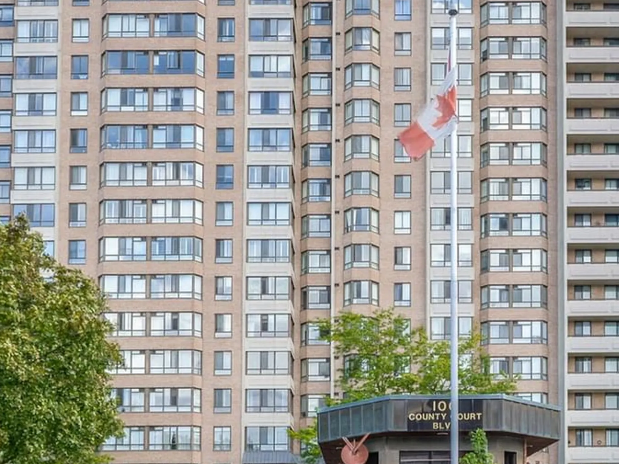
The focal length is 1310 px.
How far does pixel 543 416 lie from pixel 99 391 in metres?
16.1

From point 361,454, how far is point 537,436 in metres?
5.15

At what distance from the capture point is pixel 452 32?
27980 millimetres

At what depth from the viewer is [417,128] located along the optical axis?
87.6ft

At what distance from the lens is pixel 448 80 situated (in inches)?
1040

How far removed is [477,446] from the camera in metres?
21.1

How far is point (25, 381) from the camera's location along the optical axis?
38.6 metres

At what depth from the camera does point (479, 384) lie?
198 ft

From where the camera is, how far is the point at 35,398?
38928 millimetres

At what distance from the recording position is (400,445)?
33407 millimetres

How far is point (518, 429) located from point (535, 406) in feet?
4.47

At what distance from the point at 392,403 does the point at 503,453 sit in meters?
3.69

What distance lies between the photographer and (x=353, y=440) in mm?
34734

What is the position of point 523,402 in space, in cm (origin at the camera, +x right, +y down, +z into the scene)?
(555, 444, 3380)

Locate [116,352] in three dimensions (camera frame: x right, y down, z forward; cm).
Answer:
(-673, 421, 4600)

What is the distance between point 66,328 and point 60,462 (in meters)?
5.79

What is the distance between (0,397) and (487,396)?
47.5 feet

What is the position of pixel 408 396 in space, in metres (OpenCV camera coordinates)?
(2.48, 4.12, 32.76)
